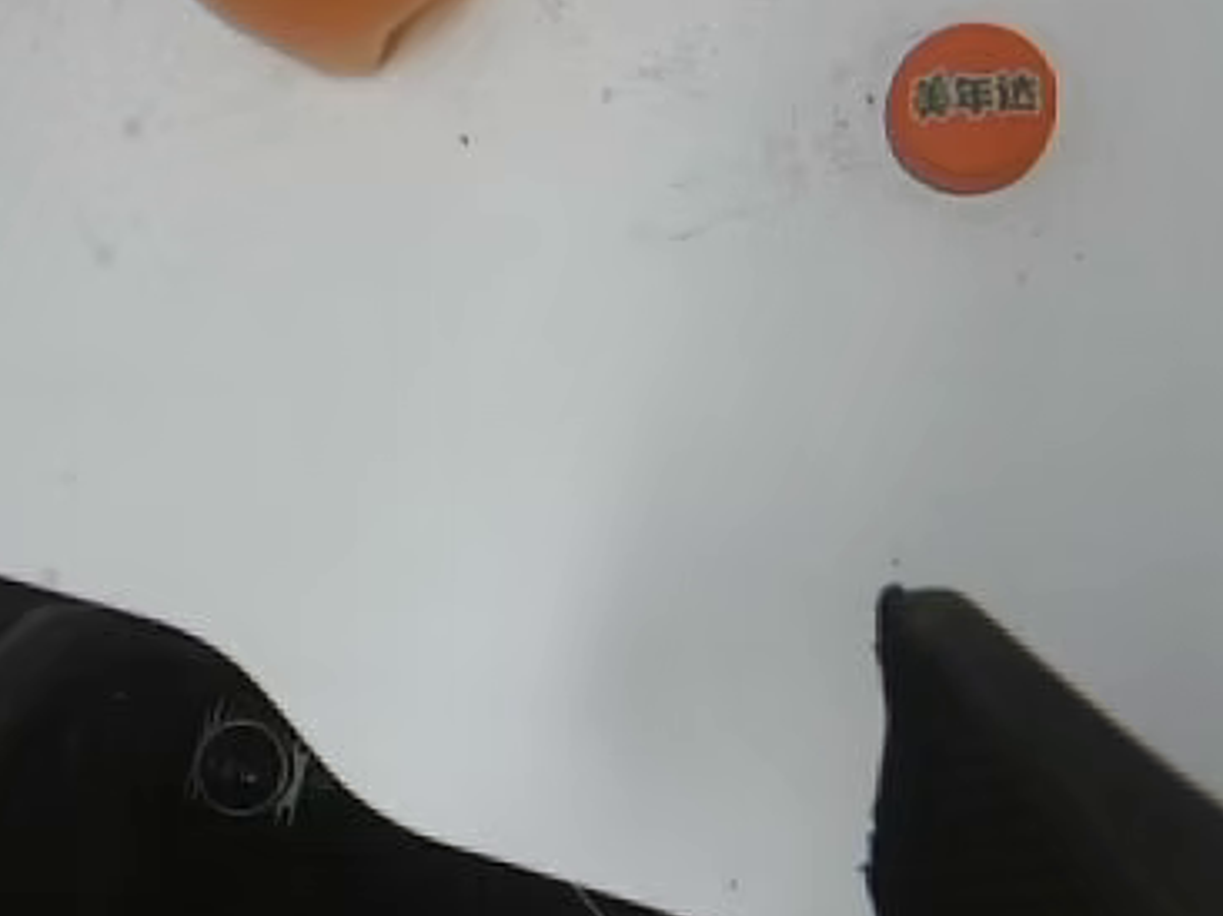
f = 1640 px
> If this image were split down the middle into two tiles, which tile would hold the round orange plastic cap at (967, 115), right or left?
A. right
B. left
A
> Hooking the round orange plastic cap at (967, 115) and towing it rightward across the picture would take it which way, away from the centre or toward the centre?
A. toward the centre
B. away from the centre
B
